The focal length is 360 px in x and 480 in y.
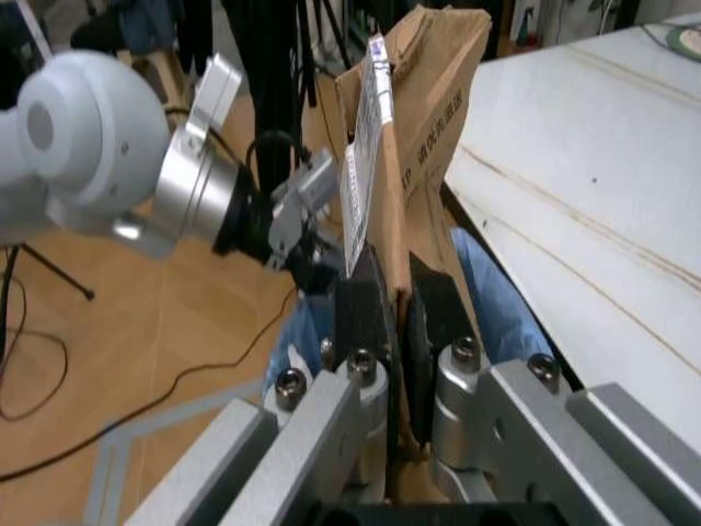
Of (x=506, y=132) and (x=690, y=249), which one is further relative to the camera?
(x=506, y=132)

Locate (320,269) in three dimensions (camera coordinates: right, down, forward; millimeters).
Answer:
(-25, 2, 330)

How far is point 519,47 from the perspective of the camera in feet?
9.217

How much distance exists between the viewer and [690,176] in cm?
44.6

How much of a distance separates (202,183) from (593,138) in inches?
21.37

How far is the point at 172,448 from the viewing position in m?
1.079

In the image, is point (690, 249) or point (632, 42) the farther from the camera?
point (632, 42)

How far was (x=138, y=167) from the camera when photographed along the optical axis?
27.6cm

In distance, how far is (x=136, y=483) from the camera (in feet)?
3.366

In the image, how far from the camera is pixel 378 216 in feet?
0.429

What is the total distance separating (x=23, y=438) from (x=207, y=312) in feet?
2.040

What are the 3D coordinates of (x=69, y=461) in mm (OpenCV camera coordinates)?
(-849, 450, 1075)

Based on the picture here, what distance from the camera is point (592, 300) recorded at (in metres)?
0.351

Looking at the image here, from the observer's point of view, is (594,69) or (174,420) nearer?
(594,69)

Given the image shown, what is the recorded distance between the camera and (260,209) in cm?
31.7

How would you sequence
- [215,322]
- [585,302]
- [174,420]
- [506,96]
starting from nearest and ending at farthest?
[585,302] → [506,96] → [174,420] → [215,322]

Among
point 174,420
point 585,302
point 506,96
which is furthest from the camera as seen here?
point 174,420

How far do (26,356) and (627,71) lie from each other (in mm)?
1922

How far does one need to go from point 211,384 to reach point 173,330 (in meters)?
0.275

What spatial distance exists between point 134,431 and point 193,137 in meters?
1.099

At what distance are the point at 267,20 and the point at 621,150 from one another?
95.5 cm

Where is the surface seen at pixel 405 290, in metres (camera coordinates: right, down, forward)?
(0.018, 0.006, 0.110)

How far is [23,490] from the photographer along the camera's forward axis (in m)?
1.033
